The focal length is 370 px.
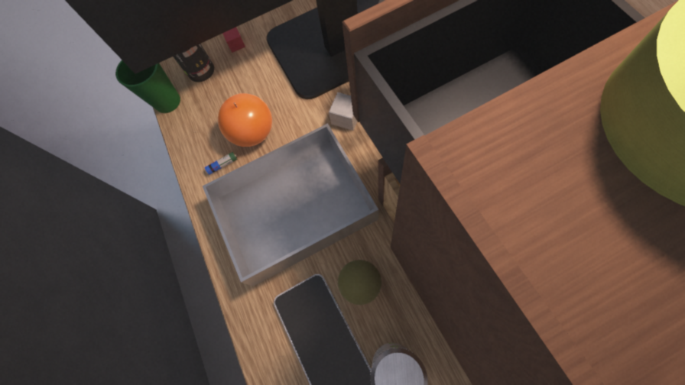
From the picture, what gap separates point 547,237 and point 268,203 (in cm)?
41.7

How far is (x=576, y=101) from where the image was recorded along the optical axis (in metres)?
0.22

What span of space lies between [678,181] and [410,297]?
347 millimetres

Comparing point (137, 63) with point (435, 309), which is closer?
point (435, 309)

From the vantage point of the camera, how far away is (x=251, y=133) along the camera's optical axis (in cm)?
53.9

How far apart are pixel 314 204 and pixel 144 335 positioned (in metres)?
0.66

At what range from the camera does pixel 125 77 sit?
572 millimetres

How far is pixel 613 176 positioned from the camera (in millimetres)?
206

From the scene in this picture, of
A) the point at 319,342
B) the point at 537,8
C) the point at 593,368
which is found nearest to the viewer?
the point at 593,368

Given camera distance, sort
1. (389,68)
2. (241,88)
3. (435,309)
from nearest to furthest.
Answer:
(389,68) < (435,309) < (241,88)

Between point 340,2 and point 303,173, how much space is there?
0.840 feet

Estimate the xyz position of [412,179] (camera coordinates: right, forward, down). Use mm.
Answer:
(47, 249, -9)

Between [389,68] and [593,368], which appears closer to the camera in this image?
[593,368]

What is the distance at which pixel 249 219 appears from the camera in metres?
0.55

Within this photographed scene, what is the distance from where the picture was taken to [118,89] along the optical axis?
4.941 feet

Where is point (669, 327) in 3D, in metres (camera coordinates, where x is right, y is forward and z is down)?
(0.159, 0.178, 0.065)

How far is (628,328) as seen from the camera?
0.590 ft

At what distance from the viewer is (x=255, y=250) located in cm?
52.9

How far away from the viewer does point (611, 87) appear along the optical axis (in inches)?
8.42

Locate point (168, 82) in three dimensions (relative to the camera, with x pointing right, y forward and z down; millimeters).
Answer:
(-279, 591, -177)

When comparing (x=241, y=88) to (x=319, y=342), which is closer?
(x=319, y=342)

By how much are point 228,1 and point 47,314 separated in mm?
631

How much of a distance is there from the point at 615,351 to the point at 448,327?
0.24 meters
